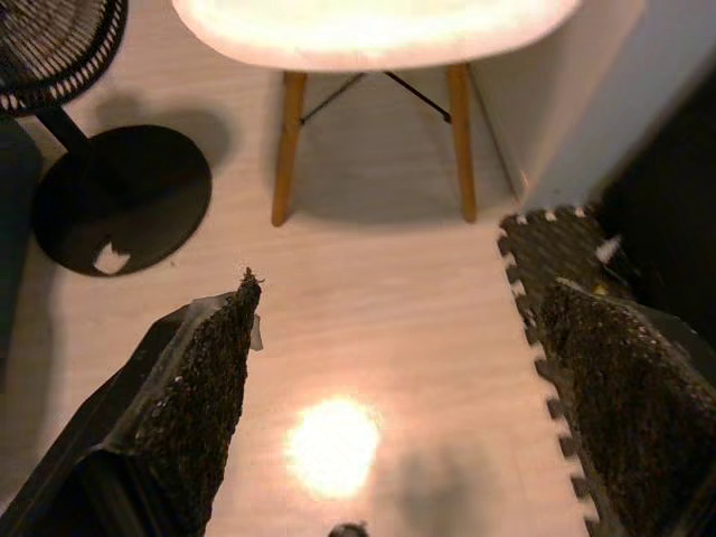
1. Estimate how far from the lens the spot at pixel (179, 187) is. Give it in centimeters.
Approximately 88.2 cm.
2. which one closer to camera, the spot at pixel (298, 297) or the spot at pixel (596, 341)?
The spot at pixel (596, 341).
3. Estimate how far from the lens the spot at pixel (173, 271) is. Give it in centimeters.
Approximately 83.0 cm.
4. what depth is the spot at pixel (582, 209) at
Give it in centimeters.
Approximately 84.6 cm.
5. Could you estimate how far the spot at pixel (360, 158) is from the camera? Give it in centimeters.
Approximately 93.1 cm.
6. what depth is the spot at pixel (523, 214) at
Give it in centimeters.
Approximately 85.8 cm.
